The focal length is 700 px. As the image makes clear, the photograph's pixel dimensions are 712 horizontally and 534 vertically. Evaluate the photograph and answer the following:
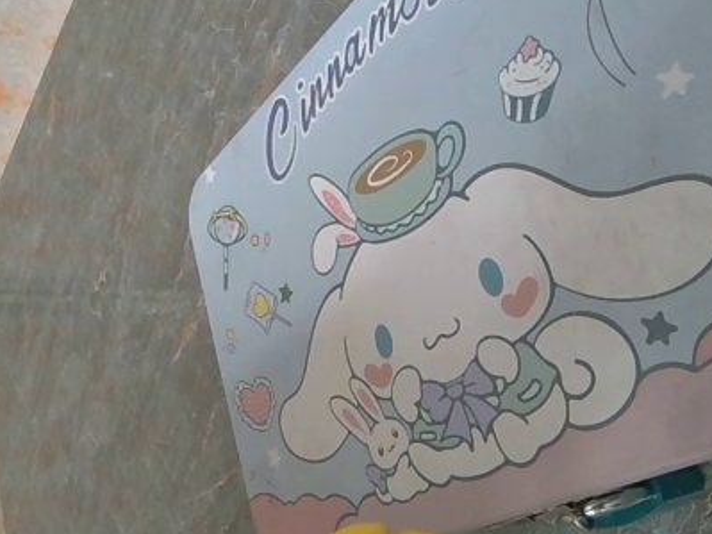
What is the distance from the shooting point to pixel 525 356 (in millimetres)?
134

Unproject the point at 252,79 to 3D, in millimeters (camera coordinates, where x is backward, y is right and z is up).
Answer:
(-353, -51, 92)

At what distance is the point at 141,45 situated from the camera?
1.484ft

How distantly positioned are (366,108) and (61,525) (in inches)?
18.69

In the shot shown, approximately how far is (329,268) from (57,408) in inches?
17.05

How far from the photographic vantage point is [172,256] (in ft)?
1.339

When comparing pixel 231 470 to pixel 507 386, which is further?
pixel 231 470

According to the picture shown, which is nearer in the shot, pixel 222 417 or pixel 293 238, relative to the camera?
pixel 293 238

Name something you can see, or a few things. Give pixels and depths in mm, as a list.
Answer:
- tin (625, 147): 121 mm

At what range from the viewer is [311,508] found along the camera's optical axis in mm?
182

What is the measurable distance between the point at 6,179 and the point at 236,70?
1.289 ft

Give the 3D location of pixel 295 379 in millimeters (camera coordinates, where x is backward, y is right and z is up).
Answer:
(-190, -16, -31)

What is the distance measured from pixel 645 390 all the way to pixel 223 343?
13.6 cm

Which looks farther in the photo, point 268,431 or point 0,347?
point 0,347

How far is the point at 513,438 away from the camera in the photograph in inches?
5.32

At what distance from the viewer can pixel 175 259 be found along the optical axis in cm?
40.4

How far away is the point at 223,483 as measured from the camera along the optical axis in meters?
0.355

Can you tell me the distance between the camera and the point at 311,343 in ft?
0.607
